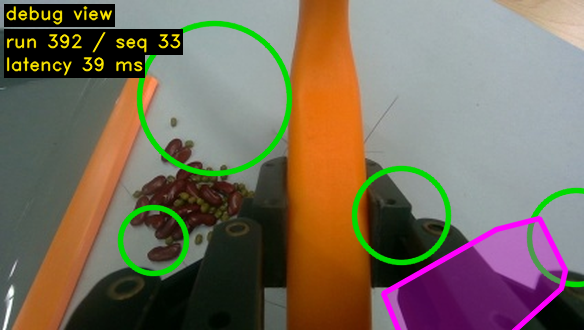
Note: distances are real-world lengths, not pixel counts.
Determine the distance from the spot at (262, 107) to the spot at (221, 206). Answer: About 71 millimetres
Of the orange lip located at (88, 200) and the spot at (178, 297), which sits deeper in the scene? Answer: The orange lip located at (88, 200)
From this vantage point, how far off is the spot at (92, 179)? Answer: About 168 millimetres
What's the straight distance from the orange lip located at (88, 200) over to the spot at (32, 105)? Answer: About 87 millimetres
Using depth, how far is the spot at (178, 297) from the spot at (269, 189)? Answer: About 36 millimetres
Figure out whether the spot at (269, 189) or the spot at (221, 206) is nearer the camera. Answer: The spot at (269, 189)
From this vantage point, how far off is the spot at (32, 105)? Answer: About 194 millimetres
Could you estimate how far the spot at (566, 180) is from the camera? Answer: About 180 millimetres
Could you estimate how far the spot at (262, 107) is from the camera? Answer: About 196 millimetres
